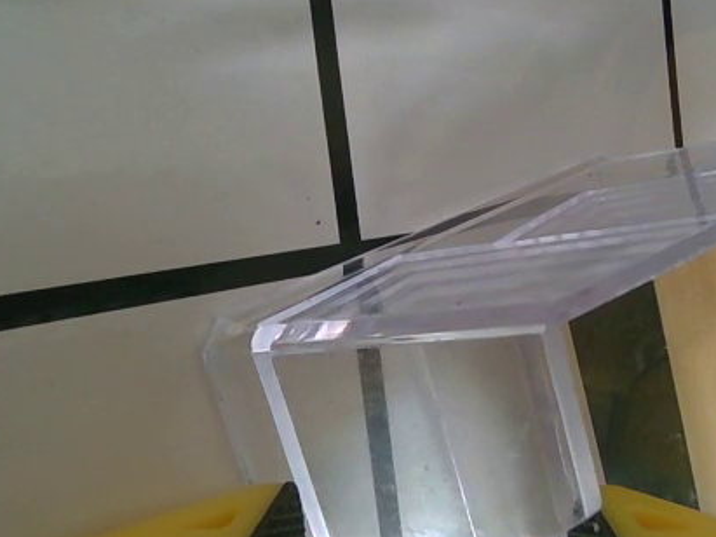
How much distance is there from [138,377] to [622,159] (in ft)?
0.365

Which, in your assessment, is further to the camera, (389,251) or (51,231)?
(389,251)

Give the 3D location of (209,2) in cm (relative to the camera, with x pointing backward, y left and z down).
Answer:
(-9.5, 2.0, -3.6)

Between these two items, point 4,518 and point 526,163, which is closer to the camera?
point 4,518

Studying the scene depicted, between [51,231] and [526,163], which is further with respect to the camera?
[526,163]

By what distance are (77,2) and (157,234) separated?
29mm

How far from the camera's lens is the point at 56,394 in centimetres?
8.4

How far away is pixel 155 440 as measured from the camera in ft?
0.297

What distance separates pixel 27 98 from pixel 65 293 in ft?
0.075

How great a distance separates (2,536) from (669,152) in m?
0.150

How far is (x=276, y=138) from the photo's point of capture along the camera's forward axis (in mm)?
100

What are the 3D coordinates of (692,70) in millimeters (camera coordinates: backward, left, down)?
(-166, -84, -50)

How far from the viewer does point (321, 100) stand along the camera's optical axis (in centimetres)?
10.4

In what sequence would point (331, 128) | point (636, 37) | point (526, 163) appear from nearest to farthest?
point (331, 128), point (526, 163), point (636, 37)

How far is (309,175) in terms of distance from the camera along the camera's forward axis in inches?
4.07

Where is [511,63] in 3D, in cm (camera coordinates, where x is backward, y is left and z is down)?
(-12.8, -2.9, -3.9)

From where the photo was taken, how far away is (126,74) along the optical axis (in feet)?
0.291

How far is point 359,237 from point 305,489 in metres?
0.038

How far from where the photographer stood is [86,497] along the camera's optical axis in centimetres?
8.6

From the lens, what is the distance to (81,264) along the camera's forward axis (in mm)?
86

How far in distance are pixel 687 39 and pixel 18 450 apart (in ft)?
0.544

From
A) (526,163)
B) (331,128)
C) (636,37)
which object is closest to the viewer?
(331,128)

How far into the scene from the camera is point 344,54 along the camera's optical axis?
107 millimetres
